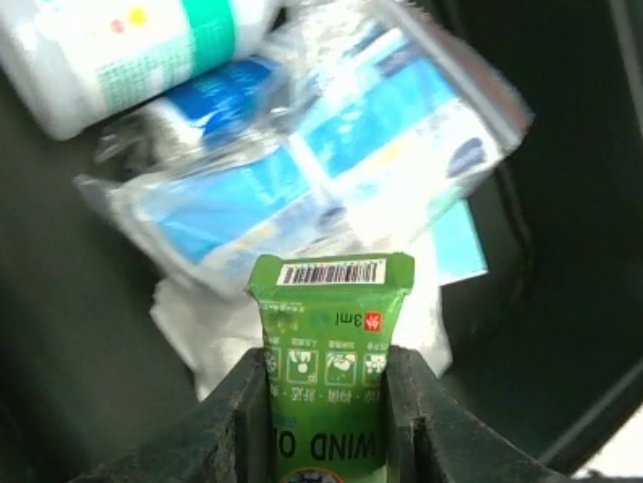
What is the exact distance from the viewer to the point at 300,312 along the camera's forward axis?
0.12 metres

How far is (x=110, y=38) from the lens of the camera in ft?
0.52

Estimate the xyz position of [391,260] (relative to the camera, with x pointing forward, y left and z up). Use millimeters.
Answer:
(134, -15, -4)

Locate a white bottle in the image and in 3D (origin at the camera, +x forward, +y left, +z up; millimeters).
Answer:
(132, 8), at (159, 45, 56)

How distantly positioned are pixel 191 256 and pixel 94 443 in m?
0.09

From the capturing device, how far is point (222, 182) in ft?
0.56

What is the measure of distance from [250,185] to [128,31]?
0.05 meters

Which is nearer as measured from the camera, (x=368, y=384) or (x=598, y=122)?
(x=368, y=384)

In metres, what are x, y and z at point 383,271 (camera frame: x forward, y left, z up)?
(0.130, -0.013, -0.006)

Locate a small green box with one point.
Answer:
(329, 307)

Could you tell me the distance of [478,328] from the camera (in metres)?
0.28

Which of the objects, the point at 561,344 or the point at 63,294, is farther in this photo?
the point at 561,344

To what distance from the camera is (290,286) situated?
128mm

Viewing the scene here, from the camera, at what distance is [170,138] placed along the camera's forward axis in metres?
0.18

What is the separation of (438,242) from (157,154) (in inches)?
4.15

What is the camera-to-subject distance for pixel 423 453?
8.3 centimetres

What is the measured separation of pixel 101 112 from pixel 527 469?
13.8 cm

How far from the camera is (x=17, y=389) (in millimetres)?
196

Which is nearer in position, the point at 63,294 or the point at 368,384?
the point at 368,384
